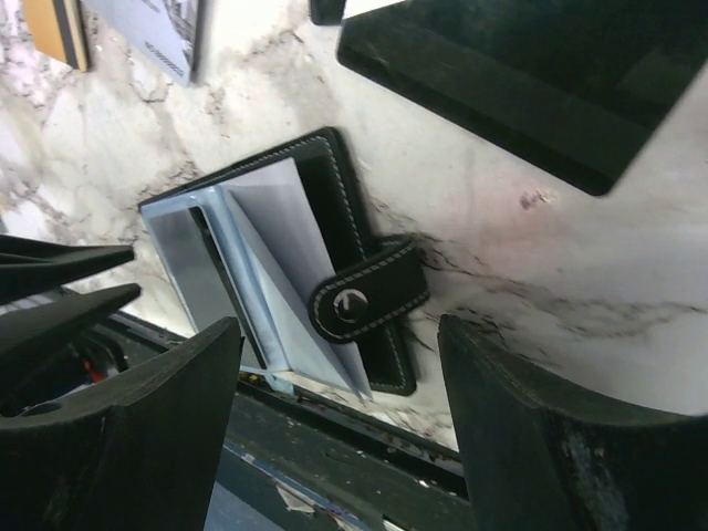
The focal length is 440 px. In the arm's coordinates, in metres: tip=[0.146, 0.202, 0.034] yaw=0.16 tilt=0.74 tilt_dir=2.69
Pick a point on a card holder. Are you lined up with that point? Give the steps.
Card holder: pixel (377, 287)
Where the gripper would land, going straight down: (379, 295)
Gap right in the picture ~ 0.015 m
Gap up in the picture ~ 0.020 m
Picture right, in the arm's axes = (cos(yaw), sin(yaw)) = (cos(0.16), sin(0.16)) = (0.987, 0.159)
Picture up, in the arm's axes = (-sin(yaw), cos(yaw)) = (-0.159, 0.987)
Move = gap right * picture right + gap up * picture up = 0.015 * (0.987, 0.159) + 0.020 * (-0.159, 0.987) = (0.012, 0.022) m
Target = tip + move = (0.146, 0.202) + (0.012, 0.022) = (0.158, 0.224) m
Distance to move = sqrt(0.012**2 + 0.022**2) = 0.025 m
Lined up (within 0.02 m)? 0.025 >= 0.02, so no
